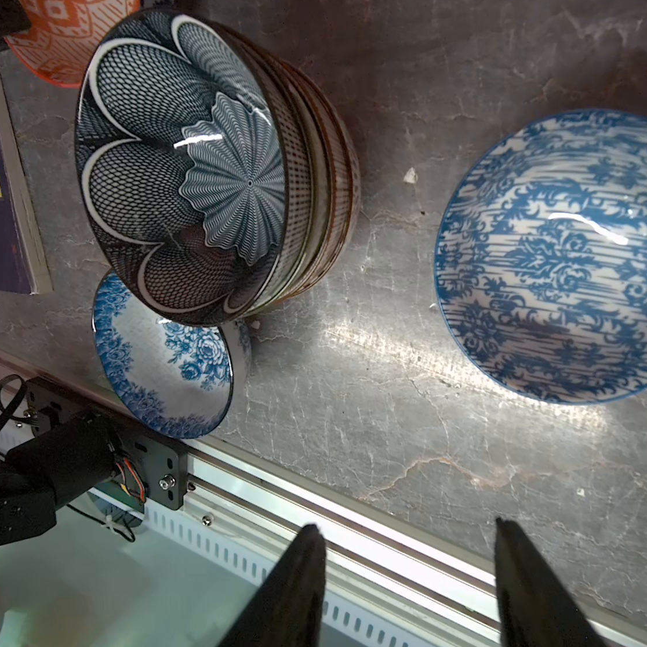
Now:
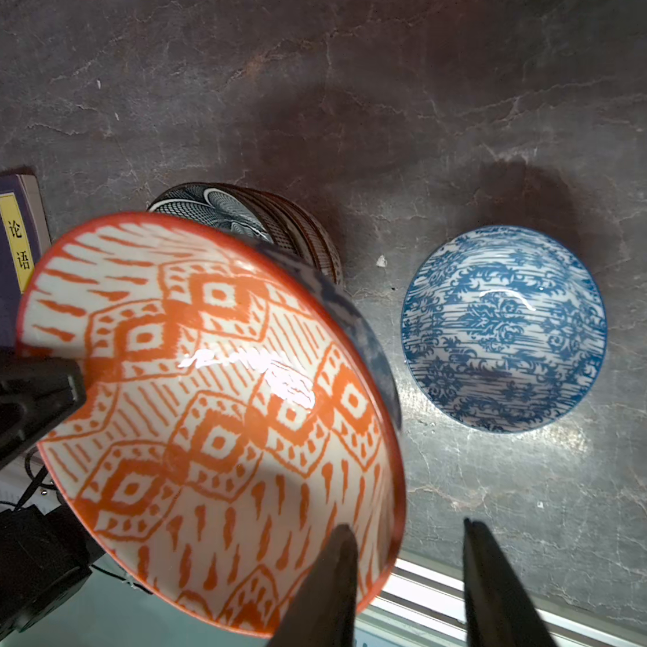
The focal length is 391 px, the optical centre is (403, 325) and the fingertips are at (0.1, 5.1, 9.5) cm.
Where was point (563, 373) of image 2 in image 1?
out of view
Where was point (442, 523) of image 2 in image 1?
[458, 501]
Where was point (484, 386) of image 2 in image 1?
[532, 343]
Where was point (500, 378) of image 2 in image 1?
[554, 335]
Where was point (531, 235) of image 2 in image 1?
[638, 128]
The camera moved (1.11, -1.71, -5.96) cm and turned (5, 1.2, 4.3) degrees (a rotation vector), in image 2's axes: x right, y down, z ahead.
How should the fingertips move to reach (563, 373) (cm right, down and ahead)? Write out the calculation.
Same point in image 1: out of view, so can't triangulate
Depth ≈ 24.4 cm
Right of the camera ≈ 10.0 cm
Down from the camera ≈ 2.8 cm
From the fingertips = (right, down, depth) - fingertips = (10.0, 2.8, 24.4) - (0.1, 5.1, 9.5) = (9.9, -2.3, 14.9) cm
Between the fingers? no
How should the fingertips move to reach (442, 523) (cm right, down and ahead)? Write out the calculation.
Same point in image 1: (458, 501)
Lens distortion: small
Without the rotation = (458, 501) rotated by (-5, -1.2, -4.3) degrees = (467, 539)
Disparity in x = 467 - 442 = 25 px
Pixels from centre = 467 - 403 = 64 px
Depth = (focal length · move right - pixels from centre · move ahead) / disparity = (391 · 1.11 - 64 · (-5.96)) / 25 = (434.01 - (-381.44)) / 25 = 815.45 / 25 = 32.6 cm
Right of the camera ≈ 3.2 cm
Down from the camera ≈ 15.4 cm
From the fingertips = (right, down, depth) - fingertips = (3.2, 15.4, 32.6) - (0.1, 5.1, 9.5) = (3.1, 10.3, 23.1) cm
Between the fingers? no
